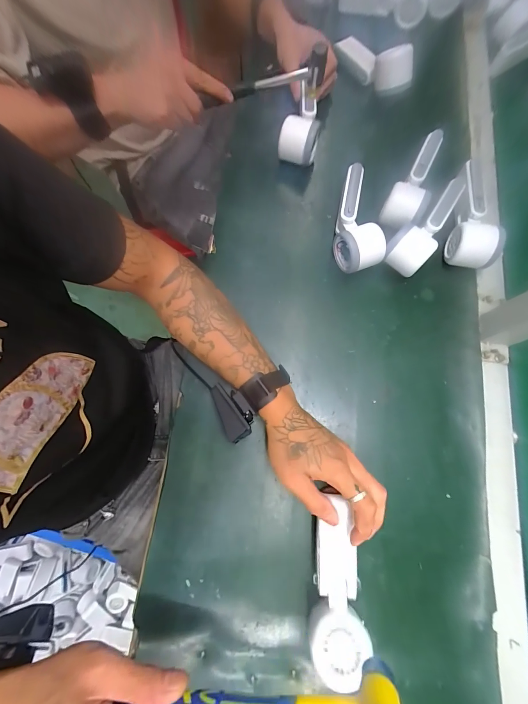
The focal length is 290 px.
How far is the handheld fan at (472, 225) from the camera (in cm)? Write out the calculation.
Opposite edges: (474, 161), (450, 265)
Actual span ≈ 15.5 cm
Span in pixels = √((474 − 450)² + (265 − 161)²) = 107 px
Depth = focal length × actual span / span in pixels = 290 × 15.5 / 107 = 42.0 cm
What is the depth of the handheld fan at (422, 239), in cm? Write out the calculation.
Opposite edges: (465, 182), (385, 262)
Actual span ≈ 16.3 cm
Span in pixels = √((465 − 385)² + (262 − 182)²) = 113 px
Depth = focal length × actual span / span in pixels = 290 × 16.3 / 113 = 41.8 cm
